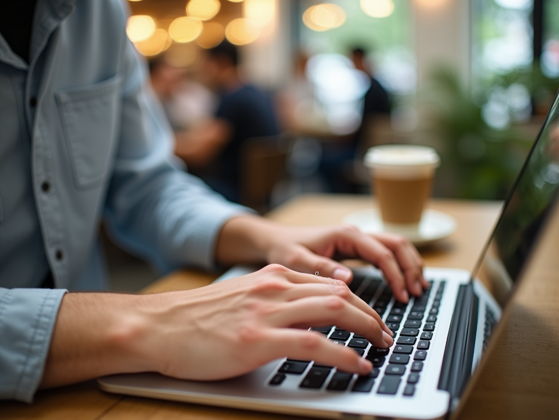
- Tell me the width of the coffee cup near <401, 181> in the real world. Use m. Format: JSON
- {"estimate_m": 0.097}
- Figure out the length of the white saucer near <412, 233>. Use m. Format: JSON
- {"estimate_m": 0.138}
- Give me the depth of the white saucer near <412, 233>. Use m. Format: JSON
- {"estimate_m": 0.979}
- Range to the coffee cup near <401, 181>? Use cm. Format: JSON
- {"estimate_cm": 96.7}
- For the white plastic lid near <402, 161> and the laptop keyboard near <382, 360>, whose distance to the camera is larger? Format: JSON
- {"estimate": "white plastic lid"}
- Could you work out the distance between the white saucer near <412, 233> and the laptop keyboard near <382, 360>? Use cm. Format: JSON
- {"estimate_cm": 36.0}
